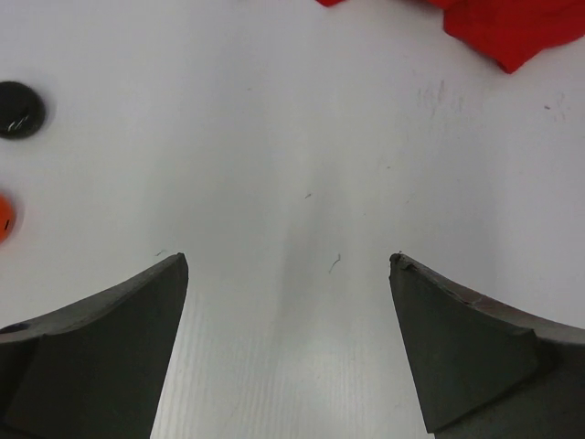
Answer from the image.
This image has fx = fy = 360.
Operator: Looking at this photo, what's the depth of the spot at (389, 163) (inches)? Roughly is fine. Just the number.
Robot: 12
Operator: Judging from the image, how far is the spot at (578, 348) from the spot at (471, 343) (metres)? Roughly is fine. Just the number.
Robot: 0.03
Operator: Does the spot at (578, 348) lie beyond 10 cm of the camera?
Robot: Nope.
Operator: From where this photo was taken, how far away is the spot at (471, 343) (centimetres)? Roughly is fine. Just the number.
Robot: 8
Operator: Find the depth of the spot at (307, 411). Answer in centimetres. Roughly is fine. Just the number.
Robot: 26
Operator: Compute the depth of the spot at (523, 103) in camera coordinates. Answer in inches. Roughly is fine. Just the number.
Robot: 12
